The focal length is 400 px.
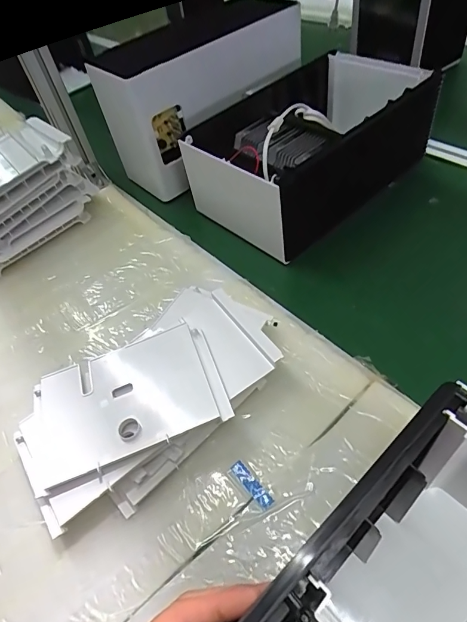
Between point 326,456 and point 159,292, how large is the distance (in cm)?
29.9

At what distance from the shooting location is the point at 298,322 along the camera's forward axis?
1.571 feet

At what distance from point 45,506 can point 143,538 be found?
93 mm

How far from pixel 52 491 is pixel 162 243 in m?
0.368

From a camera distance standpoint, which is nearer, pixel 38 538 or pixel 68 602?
pixel 68 602

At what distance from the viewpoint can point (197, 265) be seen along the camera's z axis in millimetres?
556

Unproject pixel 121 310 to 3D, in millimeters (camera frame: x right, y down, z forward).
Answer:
(-152, 0, 543)

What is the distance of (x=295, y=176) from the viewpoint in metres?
0.473

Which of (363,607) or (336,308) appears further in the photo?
(336,308)

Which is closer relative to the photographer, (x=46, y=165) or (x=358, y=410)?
(x=358, y=410)

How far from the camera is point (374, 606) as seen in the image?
1.089 ft

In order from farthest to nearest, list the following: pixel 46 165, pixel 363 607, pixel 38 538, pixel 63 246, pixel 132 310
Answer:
pixel 63 246 > pixel 46 165 > pixel 132 310 > pixel 38 538 > pixel 363 607

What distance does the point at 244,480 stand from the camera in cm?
38.0

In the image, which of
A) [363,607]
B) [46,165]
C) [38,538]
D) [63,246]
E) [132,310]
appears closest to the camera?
[363,607]

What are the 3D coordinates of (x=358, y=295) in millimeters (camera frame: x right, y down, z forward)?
(176, -22, 564)

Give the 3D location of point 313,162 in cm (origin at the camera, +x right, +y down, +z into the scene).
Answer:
(9.6, -17.9, 48.1)

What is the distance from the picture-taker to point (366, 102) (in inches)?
27.86

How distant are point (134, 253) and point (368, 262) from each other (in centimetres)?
34.7

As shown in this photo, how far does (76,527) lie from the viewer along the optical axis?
37.8 cm

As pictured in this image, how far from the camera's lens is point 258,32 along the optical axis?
2.003 ft

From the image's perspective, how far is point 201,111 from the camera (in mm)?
628

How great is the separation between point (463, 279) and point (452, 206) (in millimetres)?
114

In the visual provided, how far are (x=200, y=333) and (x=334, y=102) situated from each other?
52.2cm
